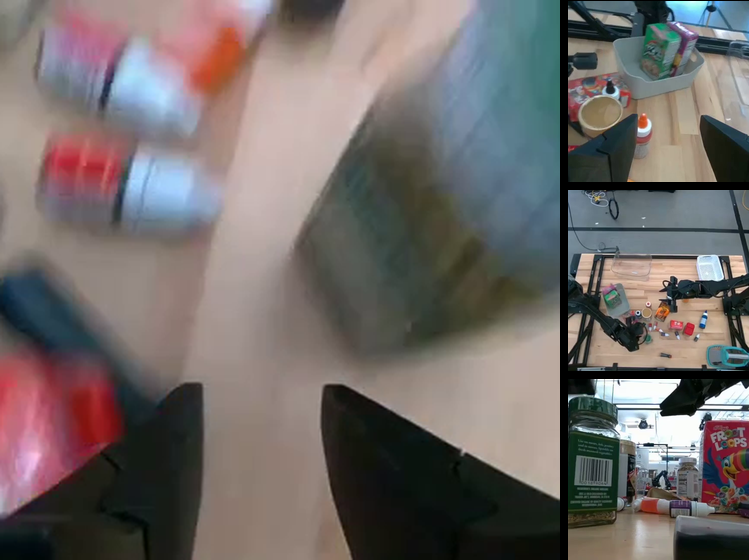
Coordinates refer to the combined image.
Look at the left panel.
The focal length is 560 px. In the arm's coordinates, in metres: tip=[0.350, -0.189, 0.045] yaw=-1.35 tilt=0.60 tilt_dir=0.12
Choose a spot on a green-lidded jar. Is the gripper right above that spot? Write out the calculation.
Green-lidded jar: pixel (522, 157)
Going straight down, the gripper lands at: (240, 426)
Error right in the image ≈ 0.018 m
Error up in the image ≈ 0.022 m
Image right, in the arm's axes = (cos(yaw), sin(yaw)) = (cos(-1.35), sin(-1.35)) = (0.219, -0.976)
Image up, in the arm's axes = (-sin(yaw), cos(yaw)) = (0.976, 0.219)
Move = error right × image right + error up × image up = 0.018 × (0.219, -0.976) + 0.022 × (0.976, 0.219) = (0.025, -0.013) m
Target = tip + move = (0.350, -0.189) + (0.025, -0.013) = (0.375, -0.202) m
Distance to move = √(0.025² + (-0.013)²) = 0.028 m
Lined up (within 0.02 m)? 0.028 ≥ 0.02, so no
